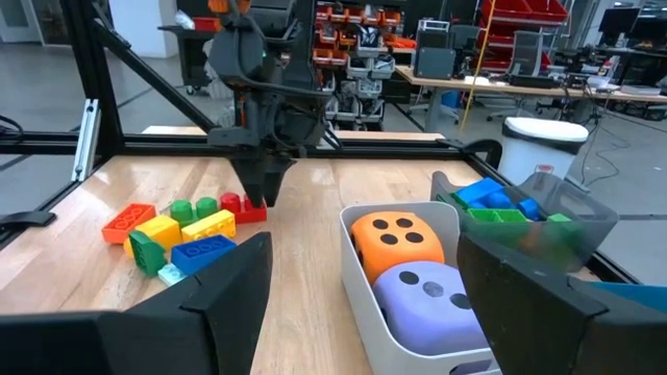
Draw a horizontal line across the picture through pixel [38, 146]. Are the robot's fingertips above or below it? below
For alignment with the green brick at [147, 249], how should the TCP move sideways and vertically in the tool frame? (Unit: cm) left 21.2 cm, then down 13.0 cm
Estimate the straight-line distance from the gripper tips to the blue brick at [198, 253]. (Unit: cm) 31.0 cm
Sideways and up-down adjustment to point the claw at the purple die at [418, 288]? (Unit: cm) right 5.5 cm, then down 11.1 cm
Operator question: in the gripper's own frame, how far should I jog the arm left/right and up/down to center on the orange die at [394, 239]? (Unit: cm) right 4.5 cm, then down 10.2 cm
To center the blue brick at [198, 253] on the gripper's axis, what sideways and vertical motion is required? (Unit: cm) left 16.2 cm, then down 14.0 cm
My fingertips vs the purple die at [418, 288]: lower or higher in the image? higher
